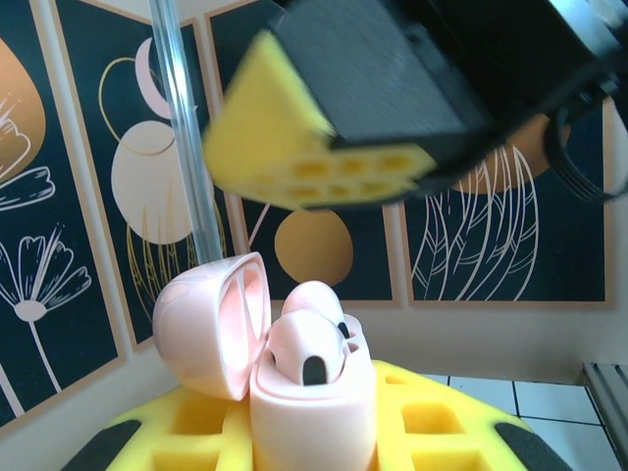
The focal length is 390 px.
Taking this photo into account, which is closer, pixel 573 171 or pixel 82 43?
pixel 573 171

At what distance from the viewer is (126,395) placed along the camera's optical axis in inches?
27.12

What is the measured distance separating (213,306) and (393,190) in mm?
86

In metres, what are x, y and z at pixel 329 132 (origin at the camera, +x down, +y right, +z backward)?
(-0.025, 0.004, -0.092)

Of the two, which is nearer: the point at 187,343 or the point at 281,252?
the point at 187,343

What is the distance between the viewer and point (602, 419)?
0.524 m

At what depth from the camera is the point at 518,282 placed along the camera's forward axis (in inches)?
26.44

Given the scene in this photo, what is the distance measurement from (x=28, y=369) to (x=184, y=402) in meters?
0.634

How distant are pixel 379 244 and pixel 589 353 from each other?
1.310 ft

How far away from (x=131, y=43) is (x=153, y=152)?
211 mm

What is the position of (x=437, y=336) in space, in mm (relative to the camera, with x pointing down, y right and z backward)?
(190, 242, -748)

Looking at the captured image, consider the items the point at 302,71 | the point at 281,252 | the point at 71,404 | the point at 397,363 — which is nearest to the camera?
the point at 302,71

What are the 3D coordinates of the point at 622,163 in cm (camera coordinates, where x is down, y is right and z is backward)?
(-11.1, 46.5, -57.5)

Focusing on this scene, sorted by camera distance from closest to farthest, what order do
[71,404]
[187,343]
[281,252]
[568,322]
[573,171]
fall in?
[187,343] → [573,171] → [71,404] → [568,322] → [281,252]

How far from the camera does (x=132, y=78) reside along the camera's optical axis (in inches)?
29.47

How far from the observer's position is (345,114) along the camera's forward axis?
0.094m

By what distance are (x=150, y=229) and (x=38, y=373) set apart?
12.15 inches

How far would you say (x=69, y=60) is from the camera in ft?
2.070

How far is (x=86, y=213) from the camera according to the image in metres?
0.643

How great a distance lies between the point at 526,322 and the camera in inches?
26.77

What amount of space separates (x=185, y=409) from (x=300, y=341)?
2.5 centimetres

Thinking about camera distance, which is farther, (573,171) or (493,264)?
(493,264)

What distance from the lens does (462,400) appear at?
0.068 meters
